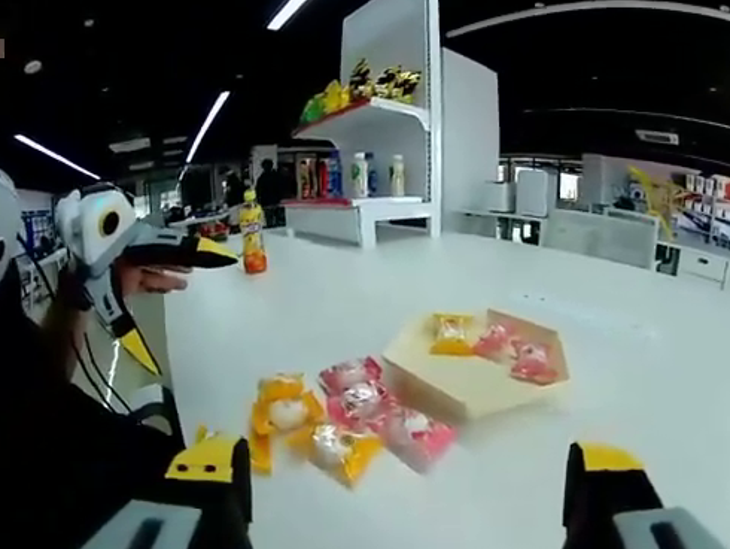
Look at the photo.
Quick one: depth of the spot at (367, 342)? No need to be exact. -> Around 42 centimetres.
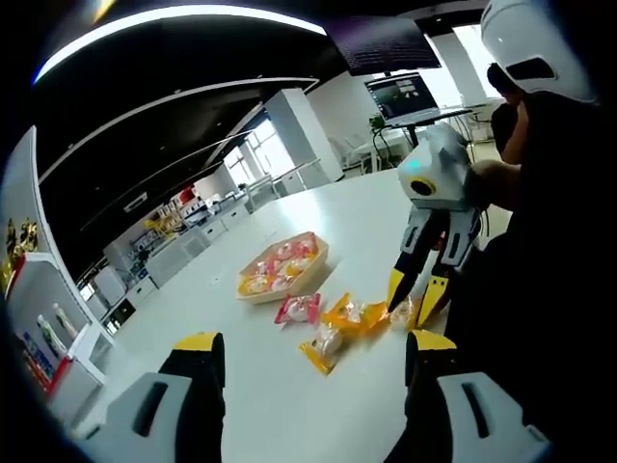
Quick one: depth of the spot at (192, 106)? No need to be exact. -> Around 253 centimetres.
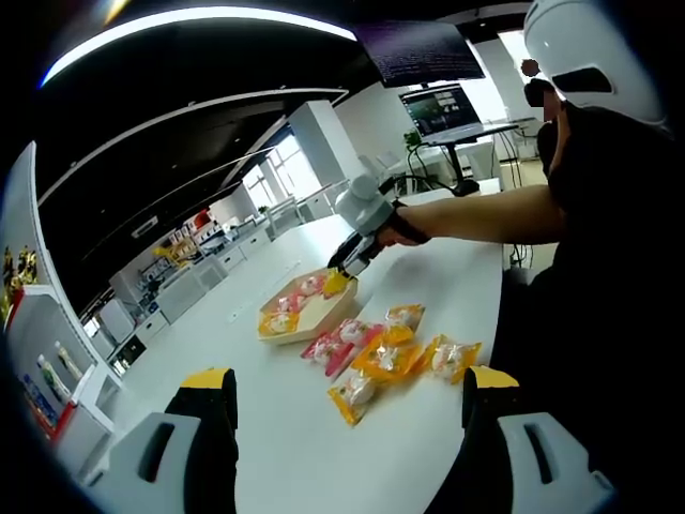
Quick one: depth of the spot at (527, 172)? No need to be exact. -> Around 249 centimetres.
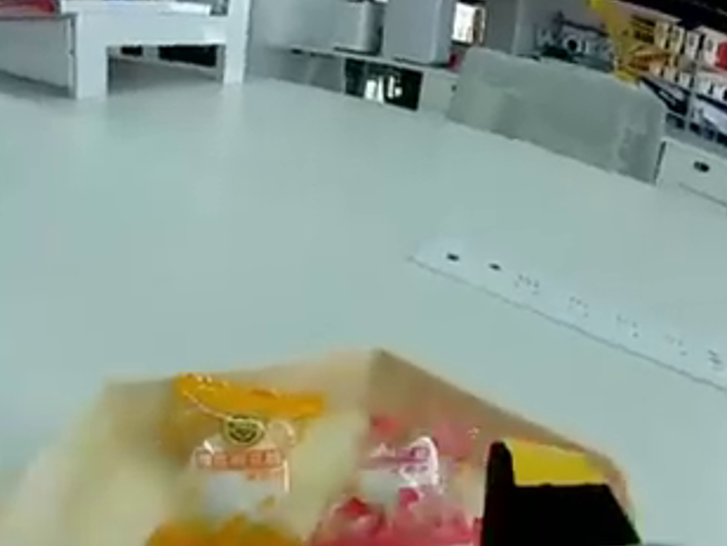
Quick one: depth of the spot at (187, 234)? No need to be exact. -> Around 33 centimetres.
